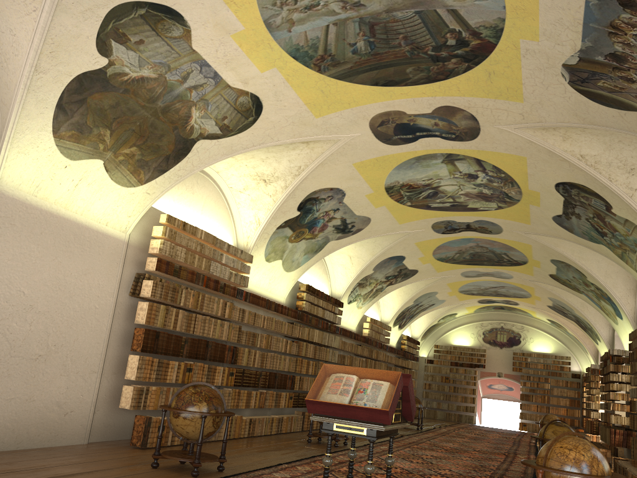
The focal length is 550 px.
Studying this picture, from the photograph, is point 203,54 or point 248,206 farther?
point 248,206

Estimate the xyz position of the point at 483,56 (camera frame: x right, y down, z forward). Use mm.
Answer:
(2800, -3282, 9350)

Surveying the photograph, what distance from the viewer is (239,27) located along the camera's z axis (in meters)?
9.08

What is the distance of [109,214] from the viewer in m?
10.9

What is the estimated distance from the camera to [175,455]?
9071 millimetres

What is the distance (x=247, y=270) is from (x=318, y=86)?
594 cm

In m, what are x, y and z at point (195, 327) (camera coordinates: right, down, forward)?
(-2.87, 1.80, 12.89)

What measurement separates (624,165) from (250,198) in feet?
29.4

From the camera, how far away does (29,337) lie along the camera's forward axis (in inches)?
369

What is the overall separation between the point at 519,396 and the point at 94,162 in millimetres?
34457

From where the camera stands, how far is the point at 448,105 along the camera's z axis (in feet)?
37.2

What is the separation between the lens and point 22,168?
905cm

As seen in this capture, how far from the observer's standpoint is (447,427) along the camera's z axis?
94.5 ft

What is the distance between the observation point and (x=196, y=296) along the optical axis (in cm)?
1287

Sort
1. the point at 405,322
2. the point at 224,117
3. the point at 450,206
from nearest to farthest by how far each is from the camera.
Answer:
the point at 224,117
the point at 450,206
the point at 405,322

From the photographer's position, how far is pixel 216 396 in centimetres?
938

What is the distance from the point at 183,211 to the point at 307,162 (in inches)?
129

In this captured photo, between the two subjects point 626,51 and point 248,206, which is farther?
point 248,206

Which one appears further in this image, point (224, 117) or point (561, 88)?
point (224, 117)

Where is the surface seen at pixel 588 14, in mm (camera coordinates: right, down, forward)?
(3605, -3138, 7357)

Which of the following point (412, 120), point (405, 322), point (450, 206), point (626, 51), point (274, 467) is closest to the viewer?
point (626, 51)

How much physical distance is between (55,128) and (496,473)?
474 inches

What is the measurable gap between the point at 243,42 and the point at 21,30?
3361 mm
